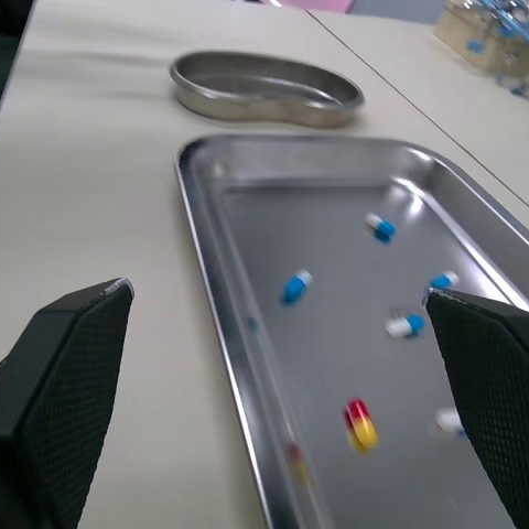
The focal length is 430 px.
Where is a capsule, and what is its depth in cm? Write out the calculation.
Position in the image: (359, 424)
Edges: (351, 401), (368, 450)
Size in pixels = √((368 - 351)² + (450 - 401)²) = 52 px
Physical size ≈ 2.0 cm
Depth = focal length × physical size / size in pixels = 430 × 2.0 / 52 = 16.5 cm
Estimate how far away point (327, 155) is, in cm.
31.0
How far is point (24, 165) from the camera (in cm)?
27.9
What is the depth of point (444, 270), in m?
0.27
